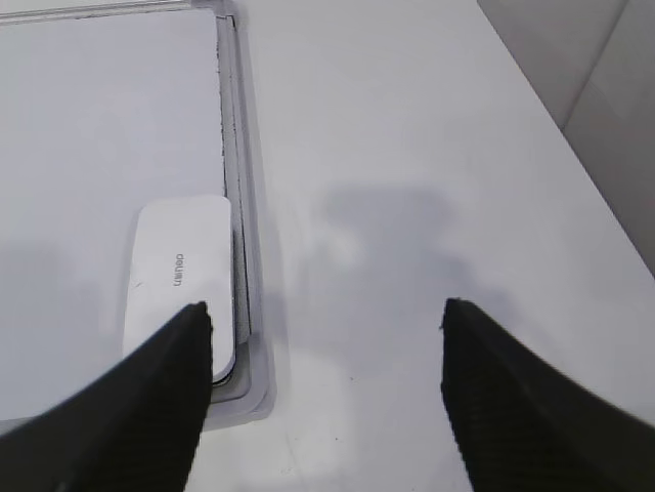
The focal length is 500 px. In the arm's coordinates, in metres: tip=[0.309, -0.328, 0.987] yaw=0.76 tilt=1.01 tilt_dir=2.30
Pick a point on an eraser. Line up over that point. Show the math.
Eraser: at (179, 278)
Going straight down, the gripper lands at: (304, 461)
Offset right in the picture ≈ -0.076 m
Offset up in the picture ≈ 0.094 m
Picture right, in the arm's axes = (cos(yaw), sin(yaw)) = (cos(0.76), sin(0.76)) = (0.725, 0.689)
Picture up, in the arm's axes = (-sin(yaw), cos(yaw)) = (-0.689, 0.725)
Move = offset right * picture right + offset up * picture up = -0.076 * (0.725, 0.689) + 0.094 * (-0.689, 0.725) = (-0.120, 0.016) m
Target = tip + move = (0.309, -0.328) + (-0.120, 0.016) = (0.189, -0.312) m
Distance to move = sqrt((-0.120)^2 + 0.016^2) = 0.121 m
Lined up before moving (within 0.02 m)? 0.121 >= 0.02, so no
